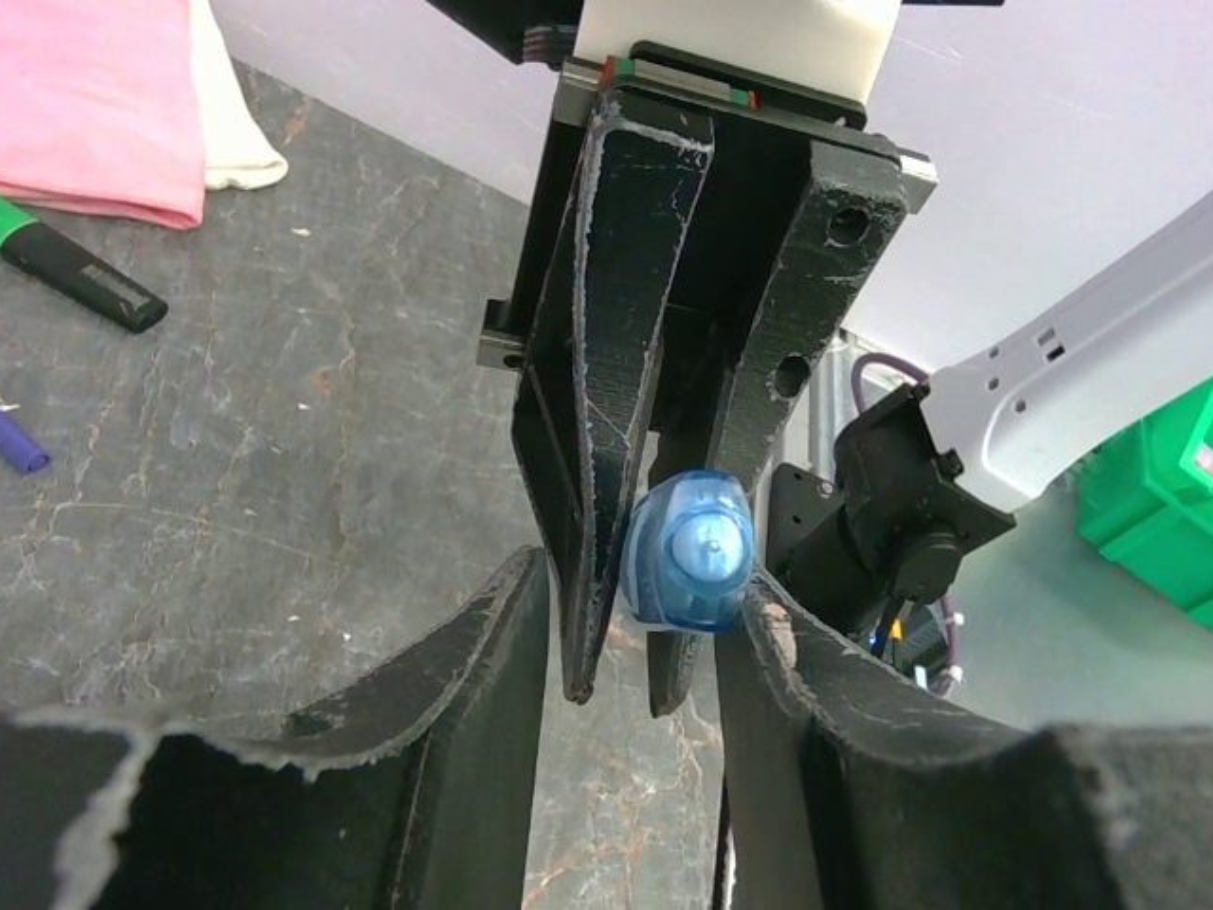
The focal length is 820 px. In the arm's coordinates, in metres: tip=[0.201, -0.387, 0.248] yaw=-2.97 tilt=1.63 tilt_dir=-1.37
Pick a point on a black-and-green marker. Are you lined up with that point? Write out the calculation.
Black-and-green marker: pixel (44, 254)
Going straight down, the gripper lands at: (388, 901)
Gap right in the image ≈ -0.228 m
Gap up in the image ≈ 0.262 m
Image right, in the arm's axes = (cos(yaw), sin(yaw)) = (cos(-2.97), sin(-2.97)) = (-0.985, -0.171)
Image up, in the arm's axes = (-sin(yaw), cos(yaw)) = (0.171, -0.985)
Move = gap right × image right + gap up × image up = -0.228 × (-0.985, -0.171) + 0.262 × (0.171, -0.985) = (0.269, -0.219) m
New position = tip + move = (0.201, -0.387) + (0.269, -0.219) = (0.470, -0.606) m
Length of the move = √(0.269² + (-0.219)²) = 0.347 m
Lined up (within 0.02 m)? 0.347 ≥ 0.02, so no
